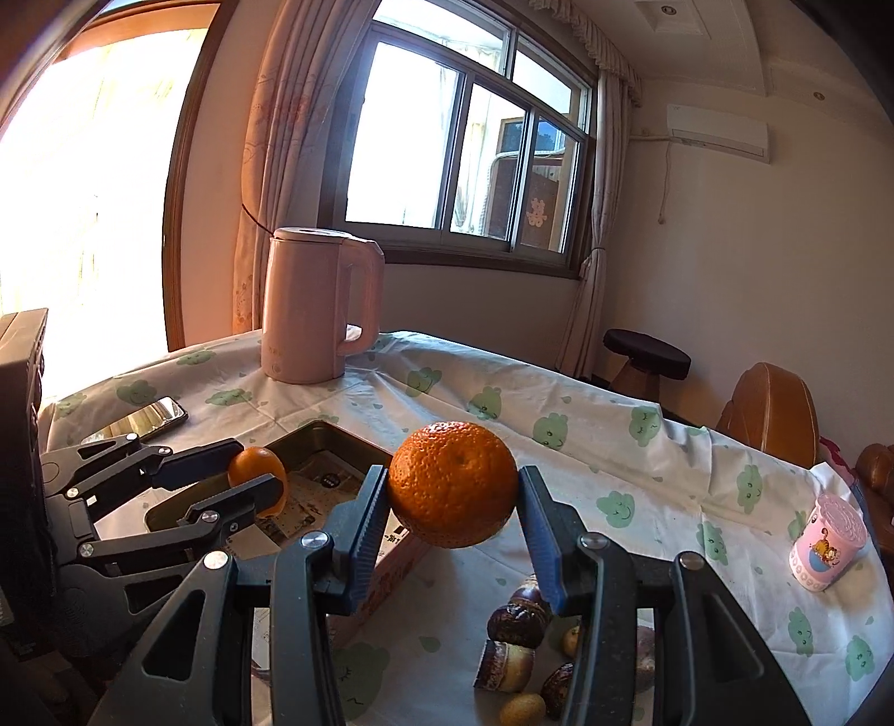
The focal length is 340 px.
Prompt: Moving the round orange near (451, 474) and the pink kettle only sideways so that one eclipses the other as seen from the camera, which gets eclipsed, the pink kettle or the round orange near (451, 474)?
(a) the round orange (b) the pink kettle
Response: b

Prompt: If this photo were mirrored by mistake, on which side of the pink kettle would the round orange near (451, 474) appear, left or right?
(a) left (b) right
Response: a

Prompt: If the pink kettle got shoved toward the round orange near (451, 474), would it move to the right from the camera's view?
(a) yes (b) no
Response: a

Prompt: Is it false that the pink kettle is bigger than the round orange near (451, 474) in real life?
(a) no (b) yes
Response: a

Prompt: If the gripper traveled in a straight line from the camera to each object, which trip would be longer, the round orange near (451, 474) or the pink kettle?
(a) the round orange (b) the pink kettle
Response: b

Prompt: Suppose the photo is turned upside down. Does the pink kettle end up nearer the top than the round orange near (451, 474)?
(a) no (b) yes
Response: a

